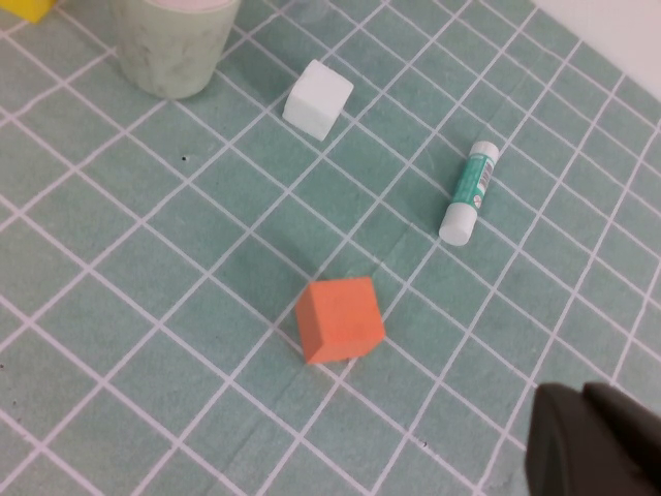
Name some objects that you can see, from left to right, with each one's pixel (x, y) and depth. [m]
1. translucent plastic cup: [169, 52]; 0.352 m
2. white cube: [317, 99]; 0.408 m
3. orange cube: [340, 319]; 0.332 m
4. green glue stick: [457, 226]; 0.411 m

